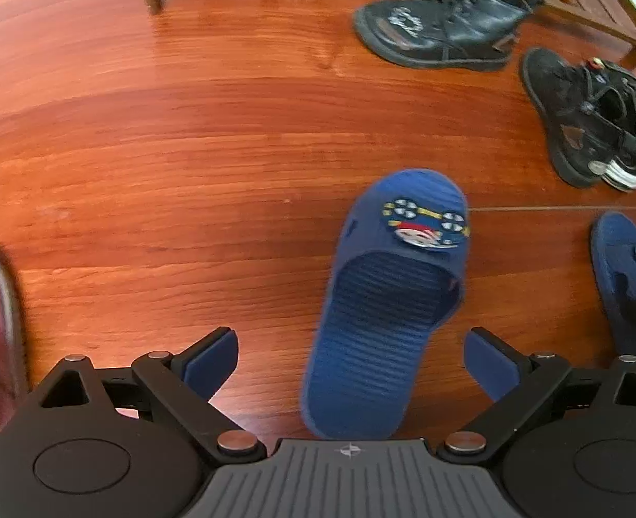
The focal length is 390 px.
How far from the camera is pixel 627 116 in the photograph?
0.250 m

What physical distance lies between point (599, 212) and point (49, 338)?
48.4cm

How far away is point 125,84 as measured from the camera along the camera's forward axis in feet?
0.950

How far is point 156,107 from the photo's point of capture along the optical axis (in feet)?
0.936

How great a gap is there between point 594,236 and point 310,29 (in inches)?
12.91

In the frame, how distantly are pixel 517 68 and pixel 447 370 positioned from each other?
32.3 cm

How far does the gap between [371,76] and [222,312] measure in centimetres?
23.3

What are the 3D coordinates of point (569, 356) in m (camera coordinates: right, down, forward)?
(0.203, 0.082, 0.262)

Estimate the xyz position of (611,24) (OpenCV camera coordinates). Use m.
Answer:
(0.387, -0.315, 0.335)

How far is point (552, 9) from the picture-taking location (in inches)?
12.88

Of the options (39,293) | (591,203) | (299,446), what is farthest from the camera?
(591,203)

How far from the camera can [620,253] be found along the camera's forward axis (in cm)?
25.9

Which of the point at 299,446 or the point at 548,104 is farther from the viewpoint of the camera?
the point at 548,104

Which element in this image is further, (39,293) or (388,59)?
(388,59)

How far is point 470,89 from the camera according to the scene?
12.74 inches

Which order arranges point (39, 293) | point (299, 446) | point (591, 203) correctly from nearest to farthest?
point (299, 446)
point (39, 293)
point (591, 203)

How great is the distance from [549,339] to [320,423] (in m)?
0.189

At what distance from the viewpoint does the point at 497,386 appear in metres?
0.103

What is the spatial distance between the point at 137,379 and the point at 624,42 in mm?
737

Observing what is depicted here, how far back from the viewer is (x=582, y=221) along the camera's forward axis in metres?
0.298

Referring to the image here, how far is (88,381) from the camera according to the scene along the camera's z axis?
0.257 feet

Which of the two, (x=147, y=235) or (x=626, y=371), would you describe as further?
(x=147, y=235)

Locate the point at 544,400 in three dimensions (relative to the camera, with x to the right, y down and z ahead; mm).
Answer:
(48, 31, 70)
